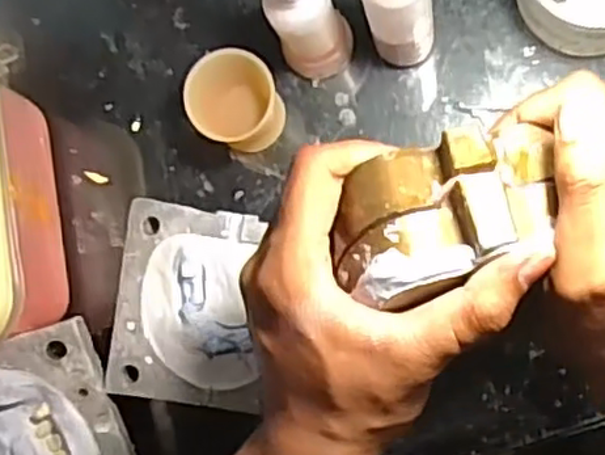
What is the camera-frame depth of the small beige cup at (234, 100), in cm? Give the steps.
Edge pixels: (236, 47), (236, 152)
True span parallel to the image plane: about 6.3 cm
Span in the image = 152 - 47 = 105 px
Focal length: about 780 px
Distance = focal length * true span / span in the image = 780 * 6.3 / 105 = 46.8 cm
